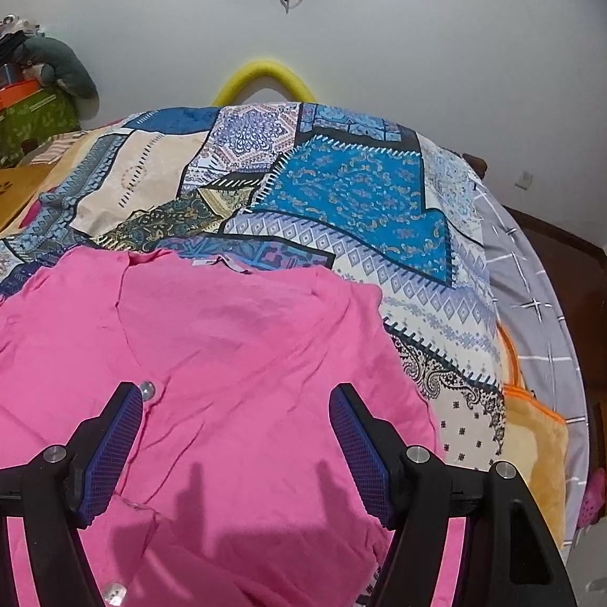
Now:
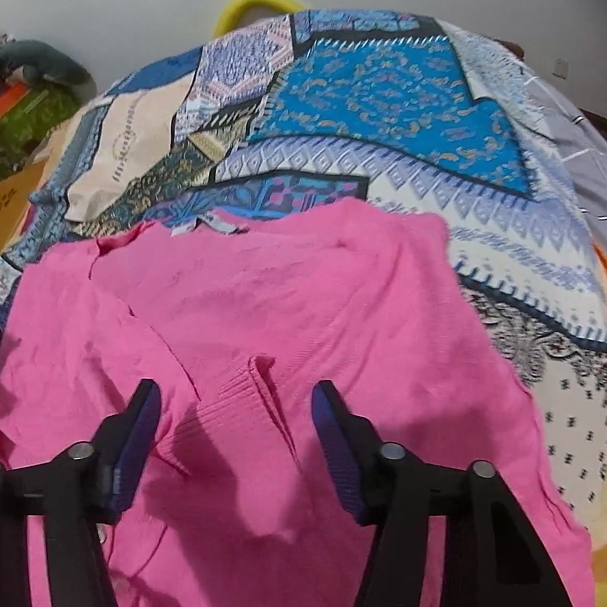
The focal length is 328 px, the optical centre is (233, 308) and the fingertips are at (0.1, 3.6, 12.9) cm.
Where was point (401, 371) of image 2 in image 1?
[342, 371]
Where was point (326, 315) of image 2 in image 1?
[300, 332]
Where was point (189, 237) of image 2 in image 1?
[211, 269]
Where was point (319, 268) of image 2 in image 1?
[298, 304]
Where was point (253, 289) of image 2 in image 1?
[256, 310]
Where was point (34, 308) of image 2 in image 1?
[56, 293]
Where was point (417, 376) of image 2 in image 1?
[352, 374]
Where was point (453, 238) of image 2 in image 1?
[384, 303]
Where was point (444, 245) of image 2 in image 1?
[378, 305]
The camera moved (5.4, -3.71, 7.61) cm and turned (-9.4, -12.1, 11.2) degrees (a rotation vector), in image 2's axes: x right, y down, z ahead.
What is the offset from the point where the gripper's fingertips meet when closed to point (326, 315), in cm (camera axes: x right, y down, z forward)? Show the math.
In image 1: (300, 332)
Lens distortion: small
With the camera's turn undone = (300, 332) rotated by (9.4, 12.1, -11.2) degrees = (375, 256)
Parallax in y = 256 - 315 = -59 px
Pixels from centre = 256 - 308 = -52 px
Depth = (focal length * move down - pixels from centre * move ahead) / parallax = (328 * (-3.71) - (-52) * 7.61) / (-59) = (-1216.88 - (-395.72)) / (-59) = -821.16 / (-59) = 13.9 cm
Right of the camera = (x - centre x) * depth / focal length = (326 - 233) * 13.9 / 328 = 3.9 cm
Down from the camera = (y - centre y) * depth / focal length = (315 - 308) * 13.9 / 328 = 0.3 cm
Offset = (right, down, depth) - fingertips = (3.9, 0.3, 13.9) - (0.1, 3.6, 12.9) = (3.8, -3.3, 1.0) cm
Would closing now pinch that exact spot? no
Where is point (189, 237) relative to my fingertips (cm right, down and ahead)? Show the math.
In image 1: (211, 269)
Lens distortion: small
With the camera's turn undone = (211, 269) rotated by (9.4, 12.1, -11.2) degrees = (268, 211)
Parallax in x = 268 - 189 = 79 px
Pixels from centre = 268 - 233 = 35 px
Depth = (focal length * move right - pixels from centre * move ahead) / parallax = (328 * 5.4 - 35 * 7.61) / 79 = (1771.2 - 266.35) / 79 = 1504.85 / 79 = 19.0 cm
Right of the camera = (x - centre x) * depth / focal length = (189 - 233) * 19.0 / 328 = -2.5 cm
Down from the camera = (y - centre y) * depth / focal length = (237 - 308) * 19.0 / 328 = -4.1 cm
Offset = (right, down, depth) - fingertips = (-2.5, -4.1, 19.0) - (0.1, 3.6, 12.9) = (-2.6, -7.7, 6.1) cm
Would closing now pinch that exact spot? no
